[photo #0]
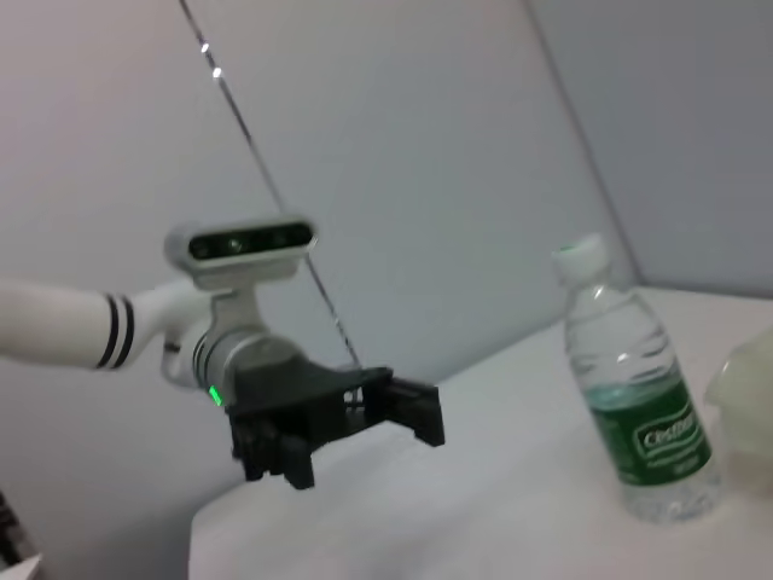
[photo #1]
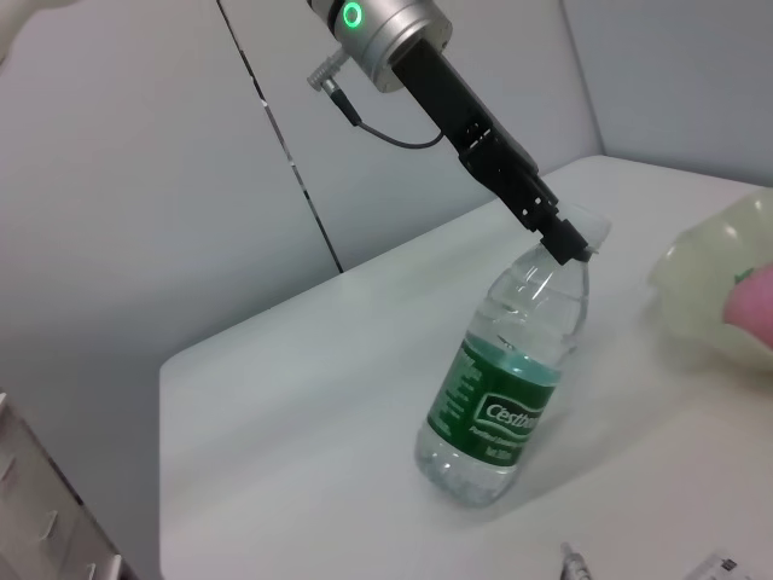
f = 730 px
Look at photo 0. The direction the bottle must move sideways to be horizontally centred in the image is left.
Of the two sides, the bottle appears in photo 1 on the right.
